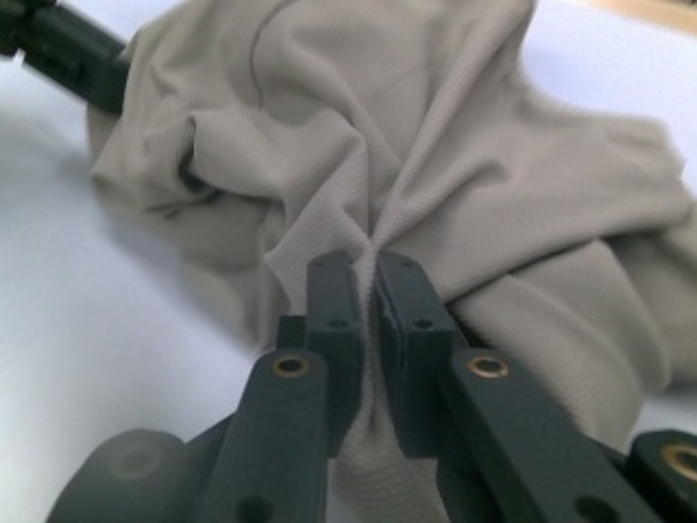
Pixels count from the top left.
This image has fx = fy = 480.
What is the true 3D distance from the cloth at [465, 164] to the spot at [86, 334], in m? 0.138 m
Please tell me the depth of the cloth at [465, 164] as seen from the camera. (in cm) 13.0 cm
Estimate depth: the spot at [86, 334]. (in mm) 161 mm
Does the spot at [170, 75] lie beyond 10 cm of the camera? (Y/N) Y
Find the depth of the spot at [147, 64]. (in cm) 16.9 cm
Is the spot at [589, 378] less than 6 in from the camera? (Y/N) Y
